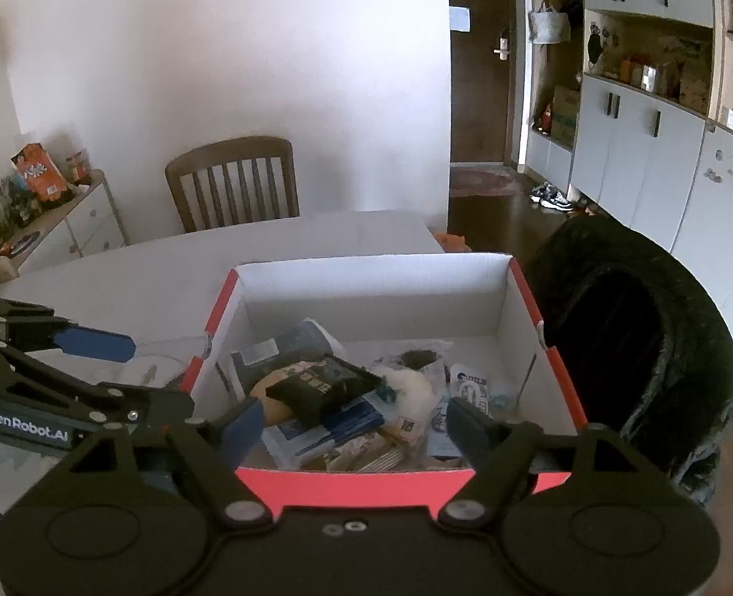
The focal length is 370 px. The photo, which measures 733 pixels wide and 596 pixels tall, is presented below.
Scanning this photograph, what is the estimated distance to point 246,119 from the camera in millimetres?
1099

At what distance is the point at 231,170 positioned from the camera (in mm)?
1193

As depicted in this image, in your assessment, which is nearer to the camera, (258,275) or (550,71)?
(258,275)

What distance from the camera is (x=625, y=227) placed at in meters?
0.528

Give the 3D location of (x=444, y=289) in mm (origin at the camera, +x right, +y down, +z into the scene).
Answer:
(78, -9, 369)

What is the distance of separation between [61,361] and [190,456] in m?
0.535

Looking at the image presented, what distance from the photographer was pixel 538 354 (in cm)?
27.2

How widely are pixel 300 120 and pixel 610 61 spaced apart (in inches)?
80.43

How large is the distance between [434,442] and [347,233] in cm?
40.7

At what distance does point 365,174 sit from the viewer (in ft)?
4.228

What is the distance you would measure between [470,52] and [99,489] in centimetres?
310.7

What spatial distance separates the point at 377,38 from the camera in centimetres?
98.9

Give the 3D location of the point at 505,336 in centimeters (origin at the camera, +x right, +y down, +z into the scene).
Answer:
(14.3, 3.9, 36.4)

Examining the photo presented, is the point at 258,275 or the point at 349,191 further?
the point at 349,191

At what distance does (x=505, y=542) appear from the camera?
0.147 feet

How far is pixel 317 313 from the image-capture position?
1.272ft

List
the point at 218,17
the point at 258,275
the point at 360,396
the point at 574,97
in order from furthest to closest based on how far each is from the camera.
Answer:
the point at 574,97 → the point at 218,17 → the point at 258,275 → the point at 360,396

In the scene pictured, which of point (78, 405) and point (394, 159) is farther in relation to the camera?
point (394, 159)

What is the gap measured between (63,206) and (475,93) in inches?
110.50

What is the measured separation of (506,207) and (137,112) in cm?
220.1

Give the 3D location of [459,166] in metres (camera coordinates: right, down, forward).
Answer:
(0.763, -1.088, 2.870)

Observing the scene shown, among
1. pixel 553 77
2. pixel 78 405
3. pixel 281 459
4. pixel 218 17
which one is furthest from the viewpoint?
pixel 553 77

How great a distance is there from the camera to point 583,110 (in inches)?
73.71
